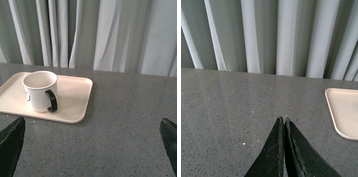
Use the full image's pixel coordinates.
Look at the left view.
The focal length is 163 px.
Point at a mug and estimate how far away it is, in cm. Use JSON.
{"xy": [39, 91], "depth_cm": 40.6}
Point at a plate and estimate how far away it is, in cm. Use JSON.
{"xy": [75, 95], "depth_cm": 53.0}
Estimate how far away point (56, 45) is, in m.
0.660
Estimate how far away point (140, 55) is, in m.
0.627
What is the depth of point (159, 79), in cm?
62.1
